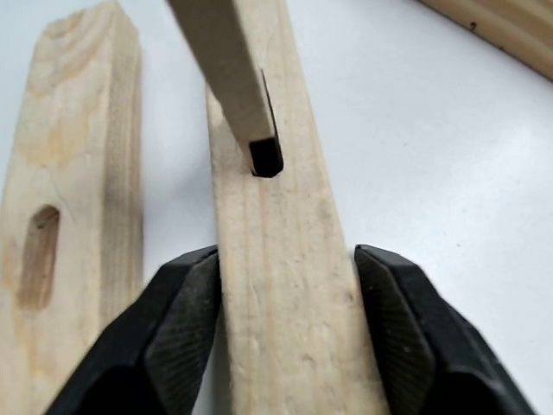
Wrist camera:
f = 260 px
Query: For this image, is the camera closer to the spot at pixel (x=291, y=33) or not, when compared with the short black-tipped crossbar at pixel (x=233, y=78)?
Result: nope
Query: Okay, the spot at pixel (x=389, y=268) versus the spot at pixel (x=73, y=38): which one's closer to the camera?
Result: the spot at pixel (x=389, y=268)
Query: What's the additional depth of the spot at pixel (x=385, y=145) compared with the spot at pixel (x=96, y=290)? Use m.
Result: 0.031m
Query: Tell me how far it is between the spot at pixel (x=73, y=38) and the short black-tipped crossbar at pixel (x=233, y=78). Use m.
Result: 0.131m
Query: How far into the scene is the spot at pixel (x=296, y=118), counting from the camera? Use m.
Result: 0.097m
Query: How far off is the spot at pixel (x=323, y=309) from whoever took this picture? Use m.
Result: 0.074m
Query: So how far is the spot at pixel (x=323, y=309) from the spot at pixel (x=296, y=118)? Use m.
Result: 0.068m
